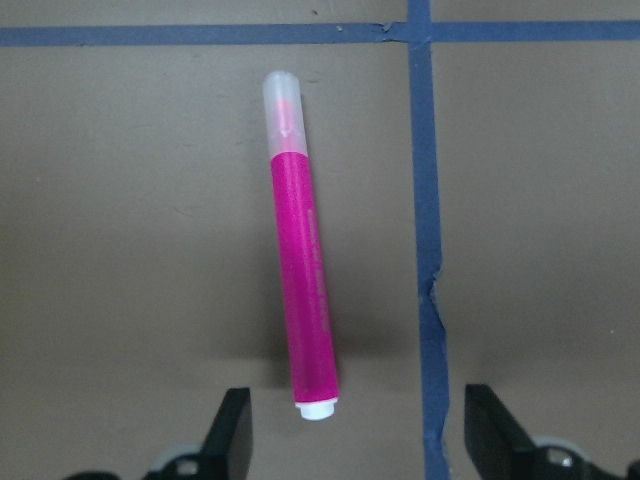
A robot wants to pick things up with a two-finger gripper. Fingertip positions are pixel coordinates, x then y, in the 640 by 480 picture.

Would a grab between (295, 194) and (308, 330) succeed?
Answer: No

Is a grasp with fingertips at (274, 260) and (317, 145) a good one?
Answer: No

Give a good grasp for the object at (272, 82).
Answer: [[250, 243], [347, 231]]

